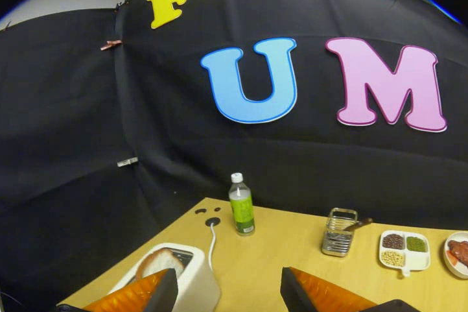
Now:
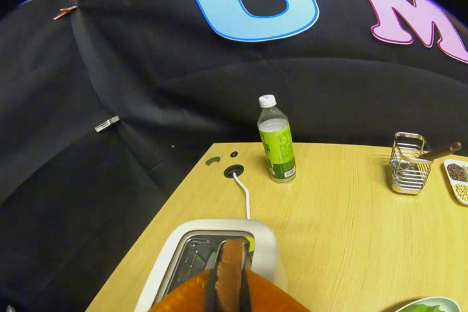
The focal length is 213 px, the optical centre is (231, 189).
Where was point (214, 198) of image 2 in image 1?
[192, 238]
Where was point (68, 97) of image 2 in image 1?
[101, 132]
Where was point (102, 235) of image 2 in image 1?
[99, 248]
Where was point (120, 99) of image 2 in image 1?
[142, 144]
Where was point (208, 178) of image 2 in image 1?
[193, 223]
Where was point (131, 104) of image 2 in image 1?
[149, 150]
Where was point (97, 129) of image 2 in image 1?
[119, 164]
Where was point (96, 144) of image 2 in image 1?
[116, 176]
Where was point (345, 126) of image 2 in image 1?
[306, 197]
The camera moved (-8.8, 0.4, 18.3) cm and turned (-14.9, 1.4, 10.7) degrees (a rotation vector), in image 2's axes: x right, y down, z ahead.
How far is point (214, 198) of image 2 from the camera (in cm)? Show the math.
Same point in image 1: (192, 238)
Lens distortion: too large to triangulate
Depth: about 47.9 cm
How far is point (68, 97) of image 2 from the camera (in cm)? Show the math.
Same point in image 1: (101, 132)
Lens distortion: too large to triangulate
Depth: about 54.1 cm
